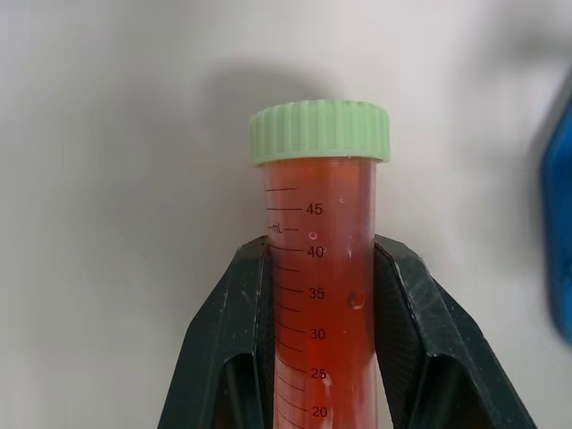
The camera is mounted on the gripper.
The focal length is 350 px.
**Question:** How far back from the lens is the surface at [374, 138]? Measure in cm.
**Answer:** Approximately 8 cm.

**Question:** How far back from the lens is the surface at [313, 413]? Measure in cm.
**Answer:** Approximately 8 cm.

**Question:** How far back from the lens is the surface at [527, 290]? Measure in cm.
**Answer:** Approximately 11 cm.

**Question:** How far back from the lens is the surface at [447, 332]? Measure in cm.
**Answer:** Approximately 6 cm.

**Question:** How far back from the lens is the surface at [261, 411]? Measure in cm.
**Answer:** Approximately 6 cm.

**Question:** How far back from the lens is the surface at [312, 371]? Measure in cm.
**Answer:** Approximately 8 cm.

